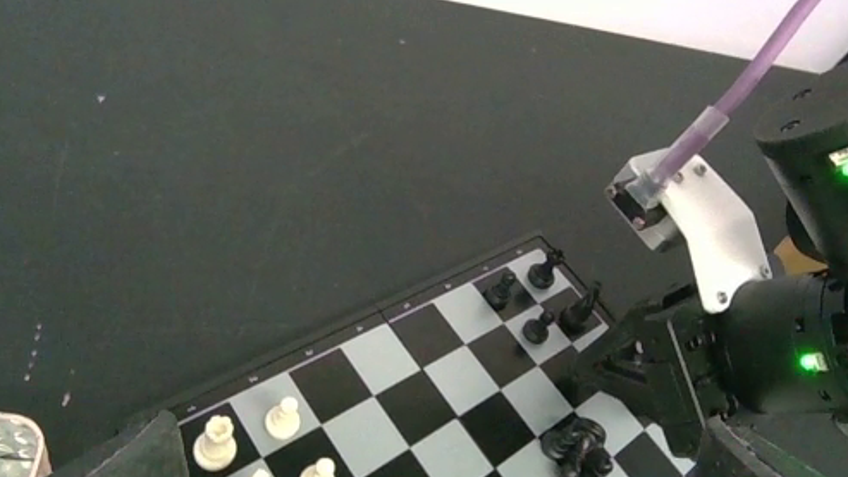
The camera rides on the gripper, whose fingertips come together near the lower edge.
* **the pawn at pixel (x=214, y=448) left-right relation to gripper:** left
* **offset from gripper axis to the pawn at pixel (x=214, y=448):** left: 0.100 meters, down: 0.138 meters
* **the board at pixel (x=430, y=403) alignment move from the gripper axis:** left: 0.008 meters, down: 0.160 meters
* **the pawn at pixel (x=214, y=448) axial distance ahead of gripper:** 0.146 meters
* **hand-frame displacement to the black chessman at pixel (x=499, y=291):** right: 0.031 meters, down: 0.136 meters, forward: 0.275 meters
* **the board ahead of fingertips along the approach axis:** 0.203 meters
